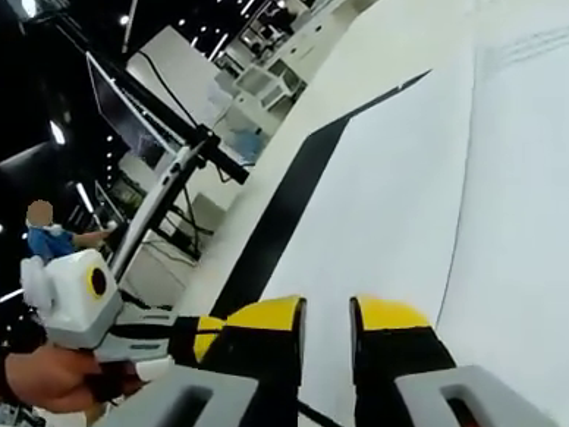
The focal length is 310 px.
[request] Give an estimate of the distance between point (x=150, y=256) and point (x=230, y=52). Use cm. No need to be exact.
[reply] ~463 centimetres
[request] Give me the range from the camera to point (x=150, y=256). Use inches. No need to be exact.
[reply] ~57 inches
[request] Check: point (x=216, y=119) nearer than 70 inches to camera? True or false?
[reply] false
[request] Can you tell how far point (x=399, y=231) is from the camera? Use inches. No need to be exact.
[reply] ~7 inches
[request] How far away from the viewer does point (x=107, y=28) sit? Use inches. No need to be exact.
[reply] ~123 inches
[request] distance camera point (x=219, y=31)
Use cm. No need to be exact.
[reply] ~477 centimetres
